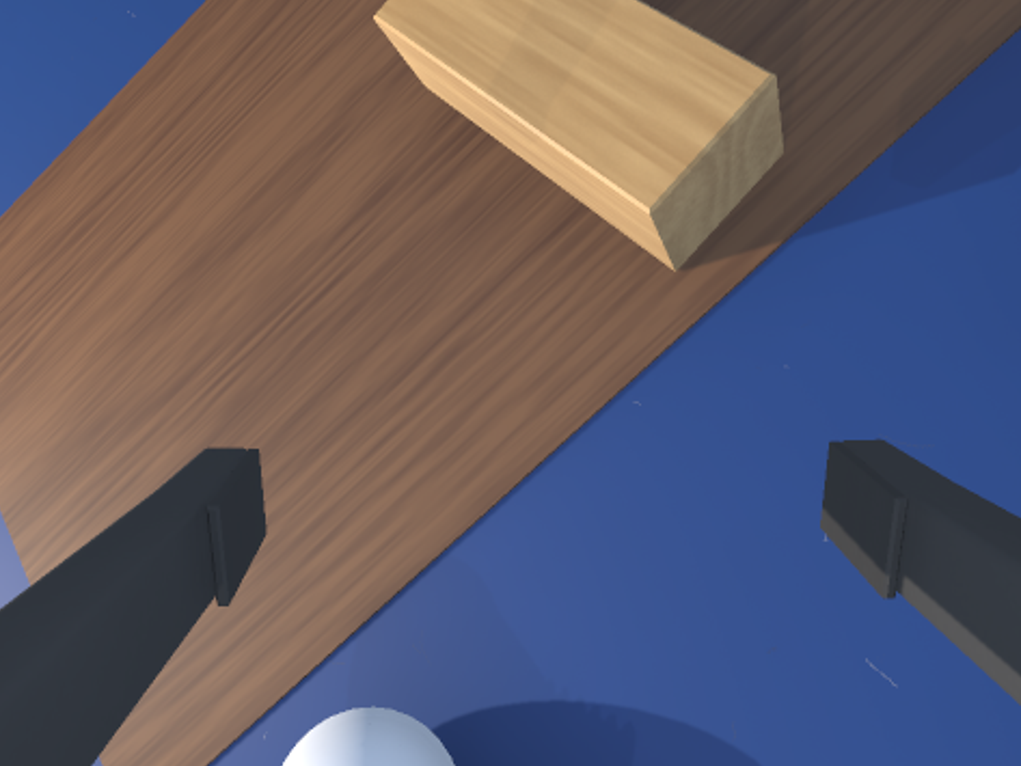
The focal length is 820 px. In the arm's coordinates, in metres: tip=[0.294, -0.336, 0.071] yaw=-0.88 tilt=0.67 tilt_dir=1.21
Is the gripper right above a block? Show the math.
Block: at (588, 83)
Spot straight below the gripper: (654, 536)
Gap right in the image: about -0.001 m
Gap up in the image: about 0.112 m
Image right, in the arm's axes = (cos(yaw), sin(yaw)) = (cos(-0.88), sin(-0.88)) = (0.637, -0.771)
Image up, in the arm's axes = (-sin(yaw), cos(yaw)) = (0.771, 0.637)
Move = gap right * image right + gap up * image up = -0.001 * (0.637, -0.771) + 0.112 * (0.771, 0.637) = (0.086, 0.072) m
Target = tip + move = (0.294, -0.336) + (0.086, 0.072) = (0.380, -0.264) m
Length of the move = sqrt(0.086^2 + 0.072^2) = 0.112 m
Lined up (within 0.02 m)? 0.112 >= 0.02, so no
